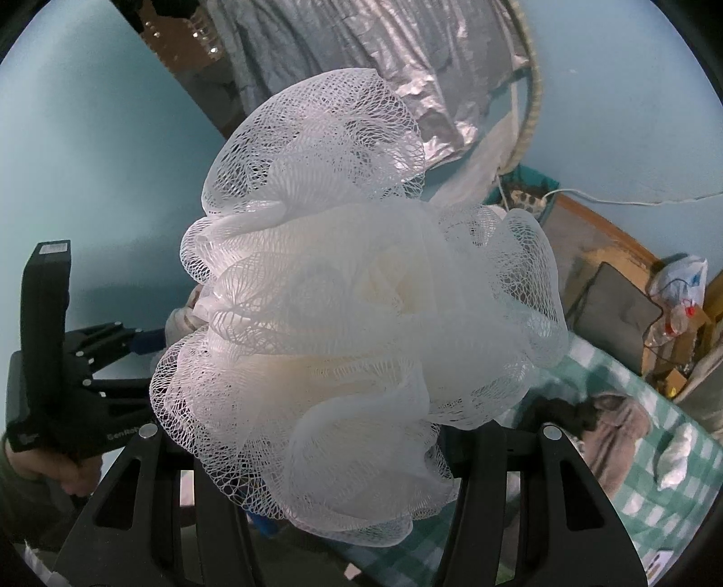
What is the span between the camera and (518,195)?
1.012 m

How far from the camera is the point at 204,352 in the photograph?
0.236 feet

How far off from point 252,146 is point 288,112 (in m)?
0.015

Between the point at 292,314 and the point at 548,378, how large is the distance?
0.315m

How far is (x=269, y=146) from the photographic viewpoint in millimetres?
71

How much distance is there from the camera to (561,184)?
92.0cm

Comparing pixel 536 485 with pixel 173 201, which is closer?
pixel 536 485

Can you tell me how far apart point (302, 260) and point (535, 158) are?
4.400 feet

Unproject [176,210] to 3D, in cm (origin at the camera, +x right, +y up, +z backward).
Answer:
(-24.7, 11.6, -32.9)

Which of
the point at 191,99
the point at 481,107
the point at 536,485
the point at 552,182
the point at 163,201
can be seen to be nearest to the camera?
the point at 536,485

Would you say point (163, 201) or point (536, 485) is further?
point (163, 201)

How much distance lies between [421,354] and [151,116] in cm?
39.1

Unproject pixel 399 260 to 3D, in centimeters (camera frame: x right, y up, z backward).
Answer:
(1.1, 0.7, -6.2)

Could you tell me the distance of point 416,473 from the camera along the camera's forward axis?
6.0 centimetres

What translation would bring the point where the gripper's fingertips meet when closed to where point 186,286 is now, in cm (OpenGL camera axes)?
(-26.9, 4.6, -26.9)

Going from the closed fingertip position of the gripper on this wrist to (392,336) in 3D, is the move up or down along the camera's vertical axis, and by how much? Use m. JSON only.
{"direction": "up", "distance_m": 0.027}

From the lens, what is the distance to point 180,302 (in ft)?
1.321

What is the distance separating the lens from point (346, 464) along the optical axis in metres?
0.060

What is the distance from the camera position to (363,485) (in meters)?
0.060

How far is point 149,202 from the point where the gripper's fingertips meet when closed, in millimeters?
357

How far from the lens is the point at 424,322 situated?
6.1 centimetres

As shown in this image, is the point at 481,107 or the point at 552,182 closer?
the point at 481,107

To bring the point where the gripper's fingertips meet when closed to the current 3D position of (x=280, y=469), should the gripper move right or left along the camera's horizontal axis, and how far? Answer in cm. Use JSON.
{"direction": "left", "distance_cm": 1.9}

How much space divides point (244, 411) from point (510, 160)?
1236 millimetres

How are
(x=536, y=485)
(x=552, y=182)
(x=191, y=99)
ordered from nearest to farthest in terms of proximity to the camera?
(x=536, y=485), (x=191, y=99), (x=552, y=182)

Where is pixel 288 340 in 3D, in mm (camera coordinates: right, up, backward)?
(-14, -11, -61)

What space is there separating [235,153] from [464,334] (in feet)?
0.266
